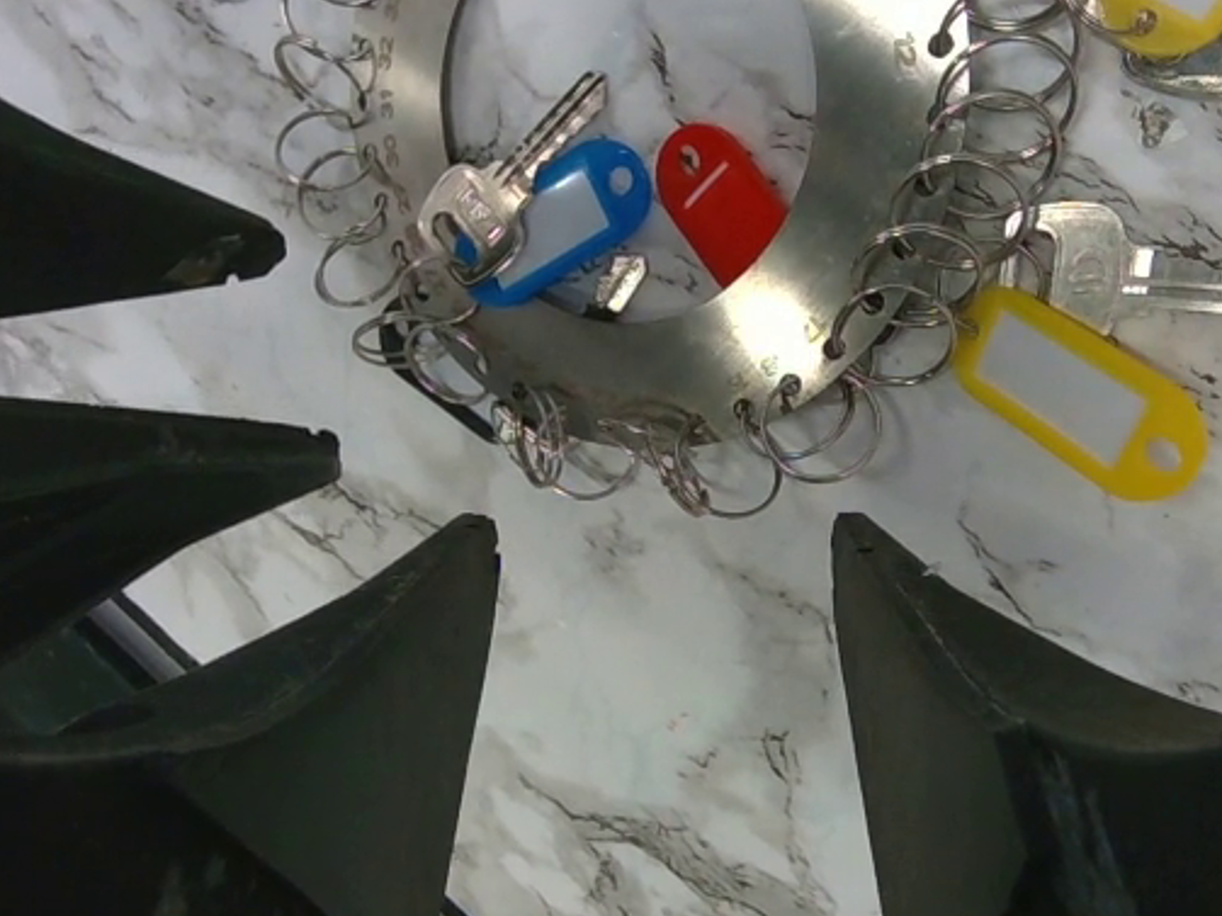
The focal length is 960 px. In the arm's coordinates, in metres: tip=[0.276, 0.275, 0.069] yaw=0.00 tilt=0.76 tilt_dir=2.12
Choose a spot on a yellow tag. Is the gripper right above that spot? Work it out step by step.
Yellow tag: at (1041, 368)
Spot straight below the gripper: (785, 448)
Offset right in the image ≈ 0.049 m
Offset up in the image ≈ 0.021 m
Image right, in the arm's axes = (cos(yaw), sin(yaw)) = (cos(0.00), sin(0.00)) = (1.000, 0.000)
Image up, in the arm's axes = (-sin(yaw), cos(yaw)) = (0.000, 1.000)
Move = offset right · image right + offset up · image up = 0.049 · (1.000, 0.000) + 0.021 · (0.000, 1.000) = (0.049, 0.021) m
Target = tip + move = (0.276, 0.275) + (0.049, 0.021) = (0.325, 0.296) m
Length of the move = √(0.049² + 0.021²) = 0.053 m
Lined up (within 0.02 m)? 0.053 ≥ 0.02, so no
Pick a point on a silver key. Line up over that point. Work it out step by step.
Silver key: at (474, 207)
Spot straight below the gripper: (785, 448)
Offset right in the image ≈ -0.071 m
Offset up in the image ≈ 0.048 m
Image right, in the arm's axes = (cos(yaw), sin(yaw)) = (cos(0.00), sin(0.00)) = (1.000, 0.000)
Image up, in the arm's axes = (-sin(yaw), cos(yaw)) = (0.000, 1.000)
Move = offset right · image right + offset up · image up = -0.071 · (1.000, 0.000) + 0.048 · (0.000, 1.000) = (-0.071, 0.048) m
Target = tip + move = (0.276, 0.275) + (-0.071, 0.048) = (0.205, 0.323) m
Length of the move = √((-0.071)² + 0.048²) = 0.086 m
Lined up before the move (within 0.02 m)? 0.086 ≥ 0.02, so no
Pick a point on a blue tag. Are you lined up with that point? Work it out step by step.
Blue tag: at (591, 202)
Spot straight below the gripper: (785, 448)
Offset right in the image ≈ -0.042 m
Offset up in the image ≈ 0.049 m
Image right, in the arm's axes = (cos(yaw), sin(yaw)) = (cos(0.00), sin(0.00)) = (1.000, 0.000)
Image up, in the arm's axes = (-sin(yaw), cos(yaw)) = (0.000, 1.000)
Move = offset right · image right + offset up · image up = -0.042 · (1.000, 0.000) + 0.049 · (0.000, 1.000) = (-0.042, 0.049) m
Target = tip + move = (0.276, 0.275) + (-0.042, 0.049) = (0.234, 0.324) m
Length of the move = √((-0.042)² + 0.049²) = 0.065 m
Lined up (within 0.02 m)? 0.065 ≥ 0.02, so no
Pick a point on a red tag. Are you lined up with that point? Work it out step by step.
Red tag: at (722, 202)
Spot straight below the gripper: (785, 448)
Offset right in the image ≈ -0.012 m
Offset up in the image ≈ 0.049 m
Image right, in the arm's axes = (cos(yaw), sin(yaw)) = (cos(0.00), sin(0.00)) = (1.000, 0.000)
Image up, in the arm's axes = (-sin(yaw), cos(yaw)) = (0.000, 1.000)
Move = offset right · image right + offset up · image up = -0.012 · (1.000, 0.000) + 0.049 · (0.000, 1.000) = (-0.012, 0.049) m
Target = tip + move = (0.276, 0.275) + (-0.012, 0.049) = (0.264, 0.324) m
Length of the move = √((-0.012)² + 0.049²) = 0.050 m
Lined up (within 0.02 m)? 0.050 ≥ 0.02, so no
